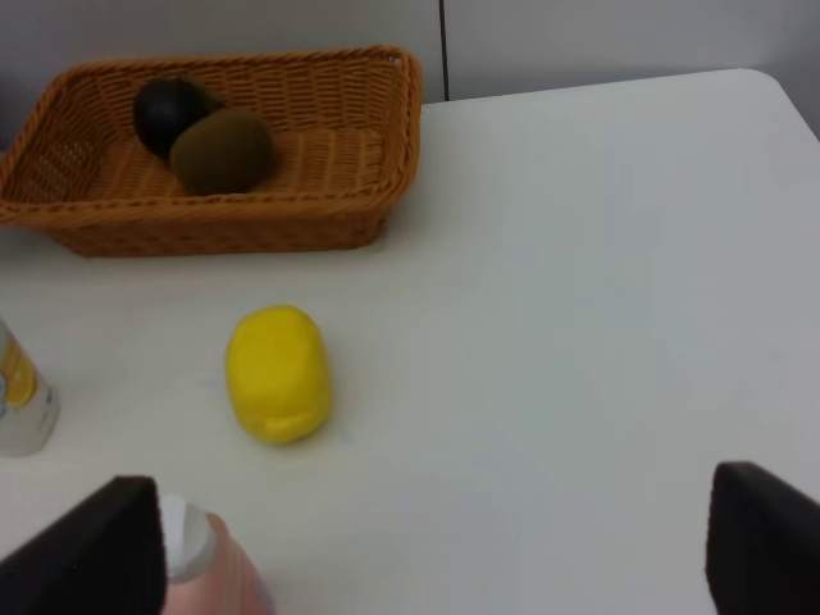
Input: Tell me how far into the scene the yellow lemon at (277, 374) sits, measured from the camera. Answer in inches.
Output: Its depth is about 16.1 in.
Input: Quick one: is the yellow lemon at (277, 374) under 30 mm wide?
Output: No
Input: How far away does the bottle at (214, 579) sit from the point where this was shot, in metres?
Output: Approximately 0.305 m.
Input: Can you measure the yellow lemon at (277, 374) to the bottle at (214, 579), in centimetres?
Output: My estimate is 12.7 cm.
